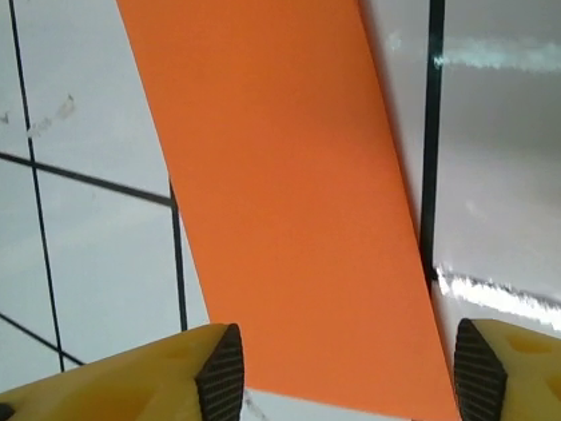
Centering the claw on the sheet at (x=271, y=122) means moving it 0.022 m to the left and 0.009 m up.
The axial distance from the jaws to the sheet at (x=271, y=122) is 0.080 m.
